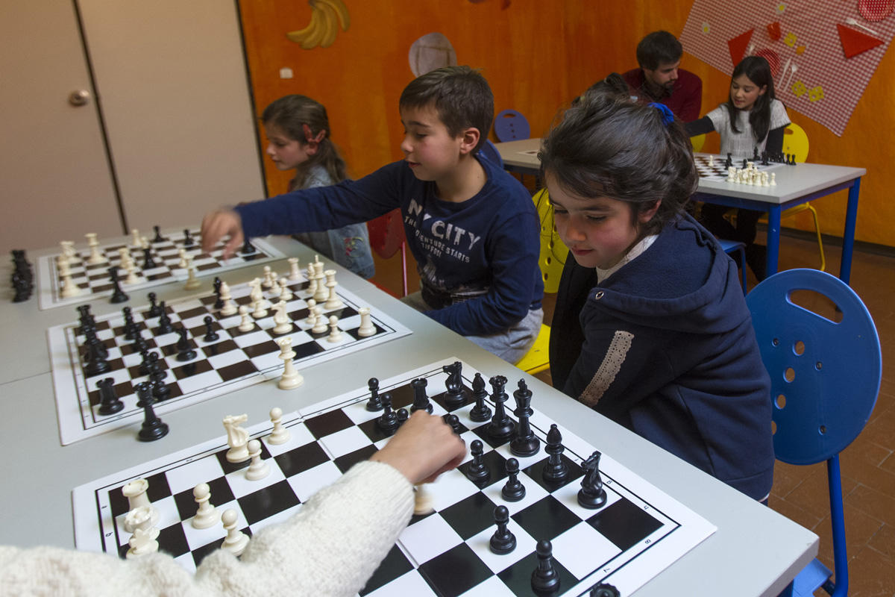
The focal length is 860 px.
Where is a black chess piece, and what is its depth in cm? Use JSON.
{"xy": [523, 425], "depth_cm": 98.5}
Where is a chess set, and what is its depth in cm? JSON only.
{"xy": [209, 354], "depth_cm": 130.4}
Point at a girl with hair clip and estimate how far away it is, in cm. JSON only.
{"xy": [653, 295], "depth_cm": 106.3}
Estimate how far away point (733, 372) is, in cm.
107.3
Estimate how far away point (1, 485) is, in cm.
98.7
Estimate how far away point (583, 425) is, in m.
1.026
